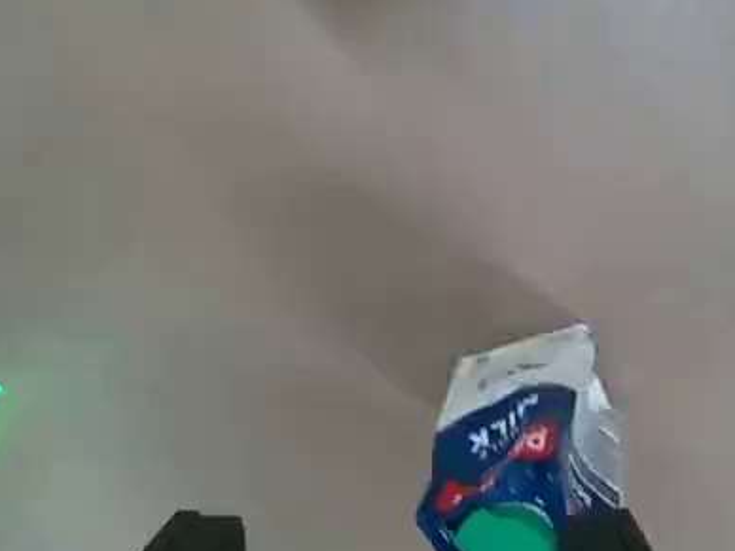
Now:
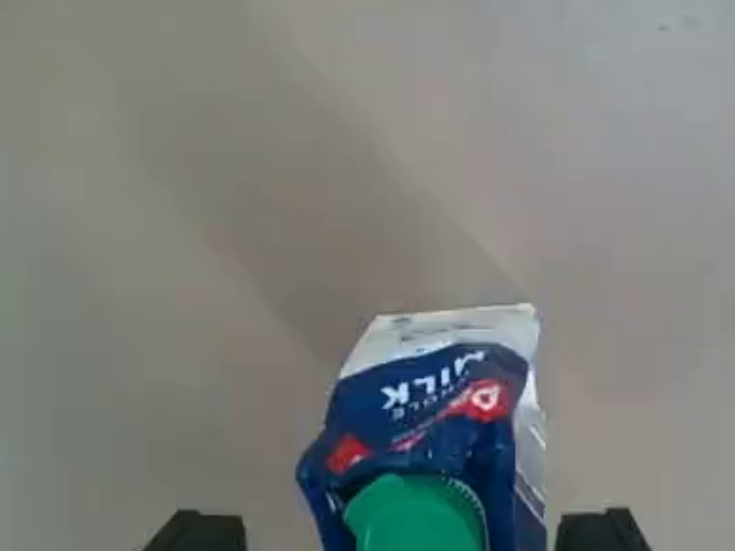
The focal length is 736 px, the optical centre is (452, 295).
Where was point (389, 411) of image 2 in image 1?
[476, 454]
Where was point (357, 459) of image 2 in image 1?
[458, 498]
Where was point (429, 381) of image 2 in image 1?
[501, 424]
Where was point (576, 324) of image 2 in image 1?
[626, 328]
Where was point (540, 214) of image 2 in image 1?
[575, 246]
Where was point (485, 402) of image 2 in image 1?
[537, 444]
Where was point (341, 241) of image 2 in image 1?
[418, 301]
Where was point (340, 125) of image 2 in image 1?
[395, 211]
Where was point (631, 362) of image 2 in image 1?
[680, 350]
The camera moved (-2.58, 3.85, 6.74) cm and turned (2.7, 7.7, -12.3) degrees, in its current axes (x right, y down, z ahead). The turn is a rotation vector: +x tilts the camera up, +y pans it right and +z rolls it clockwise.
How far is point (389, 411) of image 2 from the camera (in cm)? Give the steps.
Same point in image 1: (476, 454)
Lens distortion: small
Corrected for the turn = (476, 454) rotated by (-2.7, -7.7, 12.3) degrees = (338, 483)
Disparity in y = 483 - 411 = 72 px
Pixels from centre = 483 - 295 = 188 px
Depth = (focal length * move down - pixels from centre * move ahead) / disparity = (736 * 3.85 - 188 * 6.74) / 72 = (2833.6 - 1267.12) / 72 = 1566.48 / 72 = 21.8 cm
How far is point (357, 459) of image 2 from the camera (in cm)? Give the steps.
Same point in image 1: (458, 498)
Lens distortion: small
Corrected for the turn = (458, 498) rotated by (-2.7, -7.7, 12.3) degrees = (310, 524)
Disparity in y = 524 - 459 = 65 px
Pixels from centre = 524 - 295 = 229 px
Depth = (focal length * move down - pixels from centre * move ahead) / disparity = (736 * 3.85 - 229 * 6.74) / 65 = (2833.6 - 1543.46) / 65 = 1290.14 / 65 = 19.8 cm
